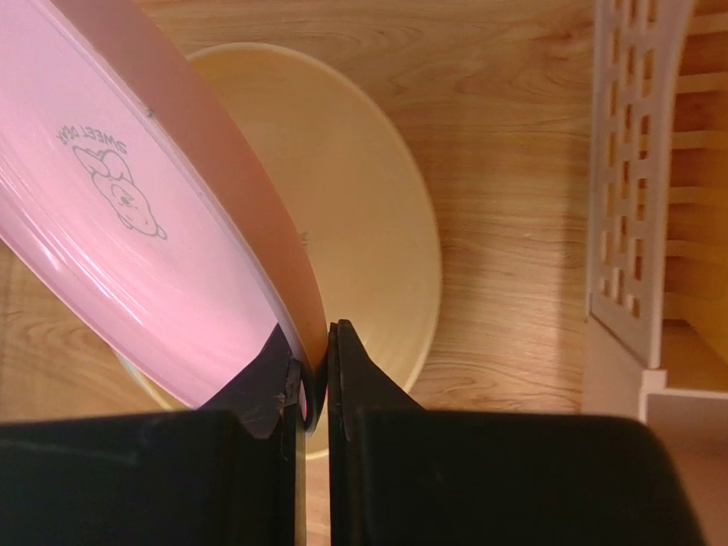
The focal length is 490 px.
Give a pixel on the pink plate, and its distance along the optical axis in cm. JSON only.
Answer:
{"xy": [102, 205], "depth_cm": 15.5}

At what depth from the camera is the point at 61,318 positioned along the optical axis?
0.318m

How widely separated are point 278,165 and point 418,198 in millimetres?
76

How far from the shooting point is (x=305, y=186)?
25.5cm

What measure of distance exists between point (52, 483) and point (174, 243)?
12.7cm

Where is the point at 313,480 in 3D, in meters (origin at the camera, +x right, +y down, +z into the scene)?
(-0.031, 0.125, 0.292)

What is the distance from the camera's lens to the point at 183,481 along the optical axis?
3.1 centimetres

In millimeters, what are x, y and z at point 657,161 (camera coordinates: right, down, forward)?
(89, -34, 156)

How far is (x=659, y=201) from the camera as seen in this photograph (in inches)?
6.13

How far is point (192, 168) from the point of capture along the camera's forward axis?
83 millimetres

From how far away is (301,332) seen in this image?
10.6cm

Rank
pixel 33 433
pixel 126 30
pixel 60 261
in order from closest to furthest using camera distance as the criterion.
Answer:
pixel 33 433
pixel 126 30
pixel 60 261

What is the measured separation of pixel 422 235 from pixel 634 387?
0.115 m

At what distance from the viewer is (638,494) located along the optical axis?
0.107 ft

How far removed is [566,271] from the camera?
0.246 m

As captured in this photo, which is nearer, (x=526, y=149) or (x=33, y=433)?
(x=33, y=433)

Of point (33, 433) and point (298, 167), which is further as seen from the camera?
point (298, 167)

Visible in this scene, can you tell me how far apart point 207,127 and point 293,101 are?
17.5 cm
